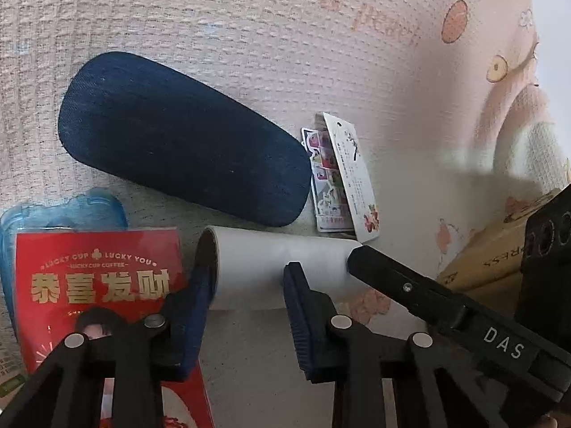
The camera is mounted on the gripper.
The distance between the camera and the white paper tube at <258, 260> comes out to 12 cm.
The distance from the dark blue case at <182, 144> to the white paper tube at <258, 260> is 6 cm.
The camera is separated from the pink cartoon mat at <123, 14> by 9 cm.
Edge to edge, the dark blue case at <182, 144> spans 6 cm.
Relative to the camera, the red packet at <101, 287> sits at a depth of 11 cm.
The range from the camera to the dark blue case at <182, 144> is 12 cm.
